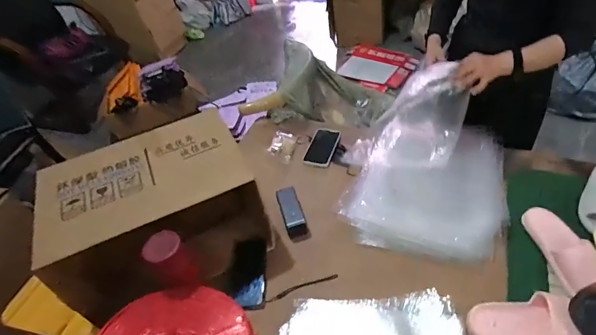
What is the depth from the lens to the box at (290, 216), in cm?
94.6
